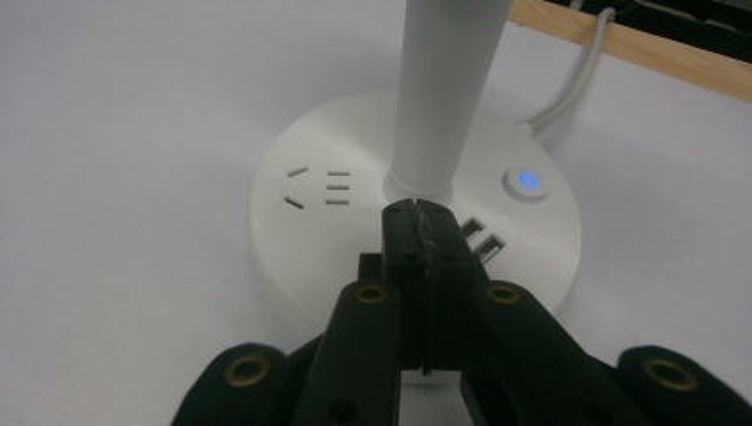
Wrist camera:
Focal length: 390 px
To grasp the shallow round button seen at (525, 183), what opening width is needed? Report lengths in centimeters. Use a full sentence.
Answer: To grasp the shallow round button seen at (525, 183), the gripper must open about 1.6 centimetres.
